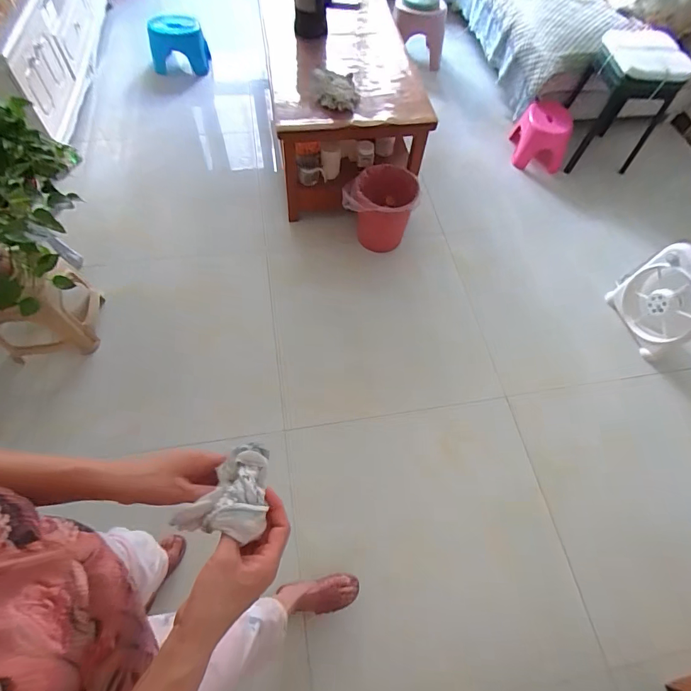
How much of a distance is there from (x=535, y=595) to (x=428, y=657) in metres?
0.374

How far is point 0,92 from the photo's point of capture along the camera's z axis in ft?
3.826

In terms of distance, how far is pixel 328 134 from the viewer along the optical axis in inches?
56.84

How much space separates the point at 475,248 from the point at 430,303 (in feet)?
1.337

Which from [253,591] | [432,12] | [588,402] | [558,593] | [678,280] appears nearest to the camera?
[253,591]

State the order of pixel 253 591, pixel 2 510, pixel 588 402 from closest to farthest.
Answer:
1. pixel 2 510
2. pixel 253 591
3. pixel 588 402

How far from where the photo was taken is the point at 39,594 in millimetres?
263

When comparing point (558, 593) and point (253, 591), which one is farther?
point (558, 593)

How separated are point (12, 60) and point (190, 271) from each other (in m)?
0.956

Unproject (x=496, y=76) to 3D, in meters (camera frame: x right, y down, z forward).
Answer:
(0.797, -1.424, 2.099)

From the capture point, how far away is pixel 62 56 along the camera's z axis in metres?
1.759

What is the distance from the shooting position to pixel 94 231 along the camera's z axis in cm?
149.7

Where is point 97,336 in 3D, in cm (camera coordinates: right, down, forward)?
(-88.9, -3.3, 142.0)

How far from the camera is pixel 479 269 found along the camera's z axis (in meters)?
2.042

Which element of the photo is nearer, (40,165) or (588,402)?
(40,165)

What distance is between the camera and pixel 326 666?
1.094m

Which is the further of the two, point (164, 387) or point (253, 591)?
point (164, 387)

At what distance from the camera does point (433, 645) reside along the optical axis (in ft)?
3.777

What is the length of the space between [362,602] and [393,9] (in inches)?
107.13

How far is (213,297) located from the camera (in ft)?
5.194

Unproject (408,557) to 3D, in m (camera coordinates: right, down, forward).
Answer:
(0.208, 0.696, 1.304)

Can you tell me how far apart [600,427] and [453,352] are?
659 mm

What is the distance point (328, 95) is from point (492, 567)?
1664mm
